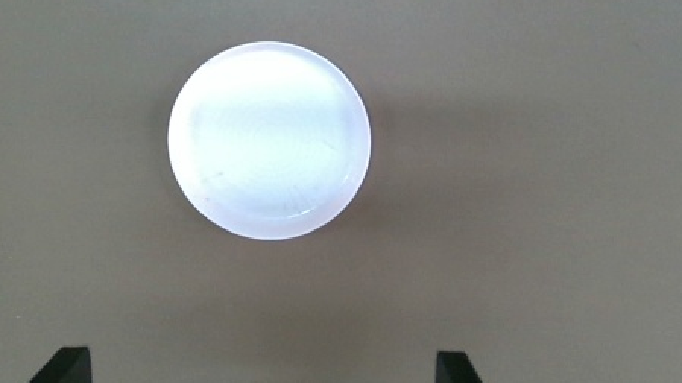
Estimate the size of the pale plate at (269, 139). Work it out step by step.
Physical size ≈ 18.5 cm
Edge pixels: (167, 140), (371, 140)
Size in pixels = 371 - 167 = 204 px
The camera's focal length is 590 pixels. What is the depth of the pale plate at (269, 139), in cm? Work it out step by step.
Depth = focal length * physical size / size in pixels = 590 * 18.5 / 204 = 53.5 cm
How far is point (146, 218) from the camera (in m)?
0.570
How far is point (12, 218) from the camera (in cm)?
57.2
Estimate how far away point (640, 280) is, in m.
0.576
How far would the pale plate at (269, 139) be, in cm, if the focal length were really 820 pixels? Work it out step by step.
Depth = focal length * physical size / size in pixels = 820 * 18.5 / 204 = 74.4 cm
